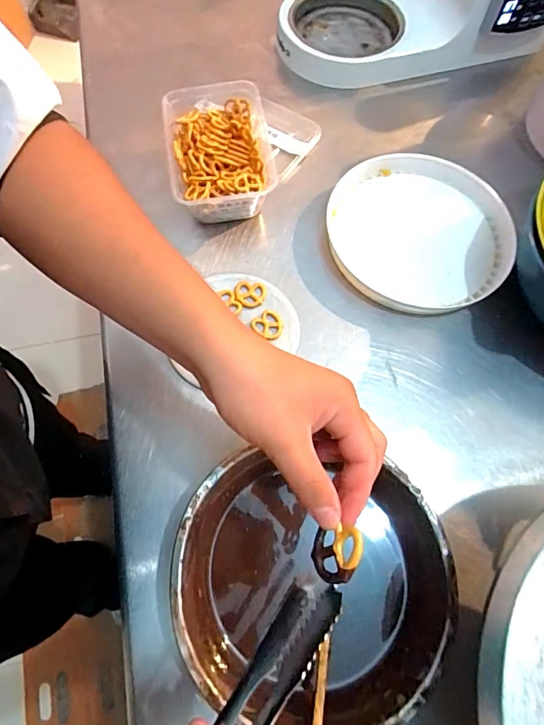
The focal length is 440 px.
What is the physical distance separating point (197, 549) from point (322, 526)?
0.466ft

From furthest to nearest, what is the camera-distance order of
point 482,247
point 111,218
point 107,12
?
point 107,12, point 482,247, point 111,218

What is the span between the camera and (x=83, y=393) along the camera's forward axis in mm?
1247

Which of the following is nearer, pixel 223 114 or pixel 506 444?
pixel 506 444

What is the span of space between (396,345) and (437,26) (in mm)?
470

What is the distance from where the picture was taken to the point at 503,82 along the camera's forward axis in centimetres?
64.6

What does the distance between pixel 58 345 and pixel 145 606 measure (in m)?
1.09

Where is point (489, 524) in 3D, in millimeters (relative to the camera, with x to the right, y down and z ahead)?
(191, 143, 400)

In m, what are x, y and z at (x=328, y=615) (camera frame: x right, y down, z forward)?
(0.029, 0.132, 0.235)

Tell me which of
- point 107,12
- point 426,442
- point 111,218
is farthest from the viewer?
point 107,12

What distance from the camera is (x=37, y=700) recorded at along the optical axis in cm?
104.4

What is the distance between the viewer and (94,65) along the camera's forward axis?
606 mm

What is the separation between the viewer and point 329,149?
1.915 ft

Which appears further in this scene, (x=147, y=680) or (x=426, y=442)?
(x=426, y=442)

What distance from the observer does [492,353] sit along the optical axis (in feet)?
1.54

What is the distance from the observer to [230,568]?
362mm

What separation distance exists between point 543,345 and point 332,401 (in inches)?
13.55

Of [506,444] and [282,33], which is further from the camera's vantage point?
[282,33]

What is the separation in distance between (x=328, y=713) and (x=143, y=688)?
0.472 ft

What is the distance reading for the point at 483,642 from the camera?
0.26m

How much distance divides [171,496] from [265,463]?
0.10 metres

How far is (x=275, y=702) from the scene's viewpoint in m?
0.22

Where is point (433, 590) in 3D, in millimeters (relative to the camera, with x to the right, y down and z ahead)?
(127, 180, 359)
